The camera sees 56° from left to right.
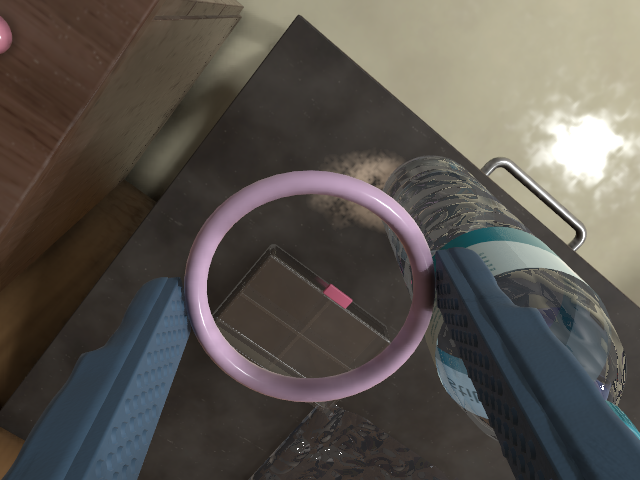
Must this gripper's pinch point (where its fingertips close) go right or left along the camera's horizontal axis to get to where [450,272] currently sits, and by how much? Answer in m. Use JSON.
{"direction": "right", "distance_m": 0.035}

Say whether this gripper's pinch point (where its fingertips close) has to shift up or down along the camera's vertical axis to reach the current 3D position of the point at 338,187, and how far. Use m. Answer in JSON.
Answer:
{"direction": "up", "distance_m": 0.027}

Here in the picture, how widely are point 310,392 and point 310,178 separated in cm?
6.2

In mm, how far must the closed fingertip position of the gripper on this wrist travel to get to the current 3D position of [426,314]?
32

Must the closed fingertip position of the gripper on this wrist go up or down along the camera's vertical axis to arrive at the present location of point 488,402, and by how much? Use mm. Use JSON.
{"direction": "down", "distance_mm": 18}

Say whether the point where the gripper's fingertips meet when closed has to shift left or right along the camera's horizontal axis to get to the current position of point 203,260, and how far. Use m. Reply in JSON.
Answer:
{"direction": "left", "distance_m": 0.028}

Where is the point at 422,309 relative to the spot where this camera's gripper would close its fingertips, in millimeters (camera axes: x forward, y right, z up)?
(-6, 30, -5)

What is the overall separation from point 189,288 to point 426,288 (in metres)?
0.062

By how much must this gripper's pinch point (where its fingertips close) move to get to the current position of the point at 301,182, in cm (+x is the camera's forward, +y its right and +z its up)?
(-1.9, -0.2, 2.8)

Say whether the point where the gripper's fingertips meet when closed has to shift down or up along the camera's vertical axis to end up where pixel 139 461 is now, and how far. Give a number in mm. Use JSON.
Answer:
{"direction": "down", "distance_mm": 29}

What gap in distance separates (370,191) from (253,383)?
6.3 cm

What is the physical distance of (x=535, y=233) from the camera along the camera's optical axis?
1.681 ft

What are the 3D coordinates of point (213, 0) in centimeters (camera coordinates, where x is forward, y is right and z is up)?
(70.8, -12.5, 28.0)

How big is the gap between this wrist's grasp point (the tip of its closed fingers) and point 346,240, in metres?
0.344

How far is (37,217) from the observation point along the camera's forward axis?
1.931 feet

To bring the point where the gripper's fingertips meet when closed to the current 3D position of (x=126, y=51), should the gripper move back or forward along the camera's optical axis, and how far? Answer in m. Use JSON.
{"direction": "forward", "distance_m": 0.216}

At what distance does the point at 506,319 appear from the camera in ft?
0.405

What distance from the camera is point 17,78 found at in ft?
1.252

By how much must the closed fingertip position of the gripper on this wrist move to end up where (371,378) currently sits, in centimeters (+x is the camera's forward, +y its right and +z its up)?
(0.2, 1.7, -2.5)

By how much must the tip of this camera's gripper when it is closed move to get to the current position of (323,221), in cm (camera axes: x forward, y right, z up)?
(33.7, 0.5, 2.9)
